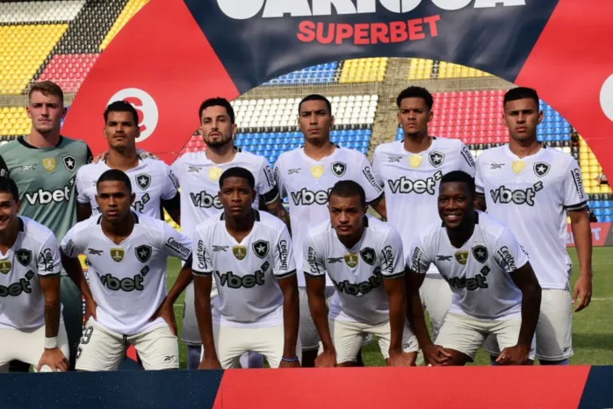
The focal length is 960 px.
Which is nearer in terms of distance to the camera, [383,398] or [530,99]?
[383,398]

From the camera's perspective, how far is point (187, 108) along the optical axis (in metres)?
7.50

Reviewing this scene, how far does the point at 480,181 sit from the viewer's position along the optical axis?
20.7 ft

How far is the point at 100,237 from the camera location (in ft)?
18.5

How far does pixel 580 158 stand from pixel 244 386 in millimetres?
26383

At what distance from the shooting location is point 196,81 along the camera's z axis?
24.5ft

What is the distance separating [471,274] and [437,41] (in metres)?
2.27

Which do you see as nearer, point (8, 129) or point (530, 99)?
point (530, 99)

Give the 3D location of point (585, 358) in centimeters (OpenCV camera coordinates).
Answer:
(257, 142, 886)

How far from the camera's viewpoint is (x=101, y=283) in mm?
5723

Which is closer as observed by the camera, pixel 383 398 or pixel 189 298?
pixel 383 398

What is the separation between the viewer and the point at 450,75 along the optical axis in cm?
3351

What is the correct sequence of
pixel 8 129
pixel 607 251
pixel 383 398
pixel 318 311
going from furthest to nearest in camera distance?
1. pixel 8 129
2. pixel 607 251
3. pixel 318 311
4. pixel 383 398

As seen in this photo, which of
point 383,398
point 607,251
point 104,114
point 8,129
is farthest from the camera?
point 8,129

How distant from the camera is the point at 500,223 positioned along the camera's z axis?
5516mm

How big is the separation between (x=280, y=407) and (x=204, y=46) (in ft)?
11.6

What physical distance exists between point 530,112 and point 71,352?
3.41 metres

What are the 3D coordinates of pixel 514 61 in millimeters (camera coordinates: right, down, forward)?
(1526, -1048, 7109)

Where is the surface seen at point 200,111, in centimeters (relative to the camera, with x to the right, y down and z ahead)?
(-73, -64, 662)

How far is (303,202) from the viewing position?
21.6 feet

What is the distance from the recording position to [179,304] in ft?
47.5

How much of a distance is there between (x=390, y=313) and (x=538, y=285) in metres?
0.86

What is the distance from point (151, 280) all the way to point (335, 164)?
1.56 meters
